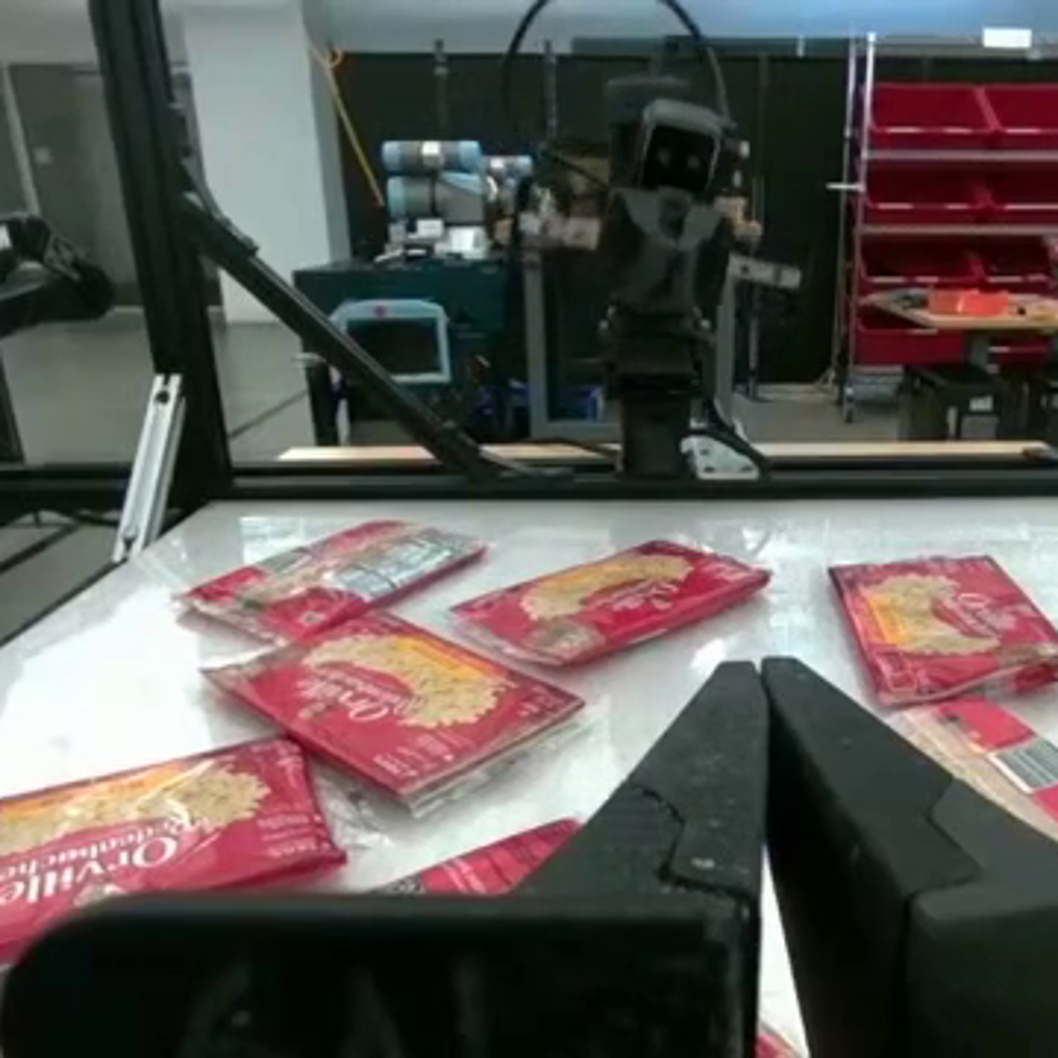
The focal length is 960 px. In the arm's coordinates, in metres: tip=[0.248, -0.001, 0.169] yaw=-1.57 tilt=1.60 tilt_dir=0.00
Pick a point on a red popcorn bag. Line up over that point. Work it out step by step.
Red popcorn bag: at (586, 612)
Where the gripper would land: below the image
Offset right in the image: about -0.054 m
Offset up in the image: about 0.377 m
Image right, in the arm's axes = (cos(yaw), sin(yaw)) = (cos(-1.57), sin(-1.57)) = (0.001, -1.000)
Image up, in the arm's axes = (-sin(yaw), cos(yaw)) = (1.000, 0.001)
Move = offset right * image right + offset up * image up = -0.054 * (0.001, -1.000) + 0.377 * (1.000, 0.001) = (0.377, 0.054) m
Goal = tip + move = (0.248, -0.001) + (0.377, 0.054) = (0.625, 0.053) m
Length of the move = sqrt(0.377^2 + 0.054^2) = 0.381 m
Lined up before the move (within 0.02 m)? 0.381 >= 0.02, so no
